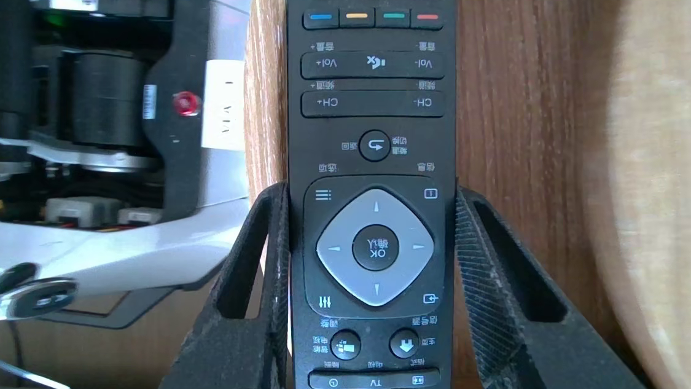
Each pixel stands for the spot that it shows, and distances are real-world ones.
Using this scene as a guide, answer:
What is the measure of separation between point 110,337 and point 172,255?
404 mm

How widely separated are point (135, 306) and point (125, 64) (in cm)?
32.4

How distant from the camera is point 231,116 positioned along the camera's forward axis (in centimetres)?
46.4

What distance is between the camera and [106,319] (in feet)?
1.667

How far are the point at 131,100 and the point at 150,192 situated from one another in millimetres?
144

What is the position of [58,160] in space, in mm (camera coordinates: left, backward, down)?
(387, -510, -45)

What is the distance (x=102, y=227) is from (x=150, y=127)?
7.48 inches

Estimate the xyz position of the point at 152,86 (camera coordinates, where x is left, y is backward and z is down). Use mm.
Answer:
(233, -467, -130)

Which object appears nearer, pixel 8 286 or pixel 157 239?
pixel 8 286

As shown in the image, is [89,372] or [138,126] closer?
[138,126]

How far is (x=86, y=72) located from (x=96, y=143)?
9.3cm

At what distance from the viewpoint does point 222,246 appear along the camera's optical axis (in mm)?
489

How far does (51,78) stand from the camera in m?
0.502

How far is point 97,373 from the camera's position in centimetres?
74.0

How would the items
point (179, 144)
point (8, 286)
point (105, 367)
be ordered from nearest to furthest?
1. point (8, 286)
2. point (179, 144)
3. point (105, 367)

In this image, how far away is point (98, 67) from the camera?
507 millimetres

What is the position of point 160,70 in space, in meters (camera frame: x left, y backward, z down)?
(0.222, -0.465, -0.148)

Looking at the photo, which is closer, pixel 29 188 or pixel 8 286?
pixel 8 286

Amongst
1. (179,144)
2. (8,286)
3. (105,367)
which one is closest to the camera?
(8,286)

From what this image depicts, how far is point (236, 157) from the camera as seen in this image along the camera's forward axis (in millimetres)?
474

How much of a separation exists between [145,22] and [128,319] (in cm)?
39.3

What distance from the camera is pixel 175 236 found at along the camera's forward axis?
1.587 ft

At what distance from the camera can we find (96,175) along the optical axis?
1.970 feet
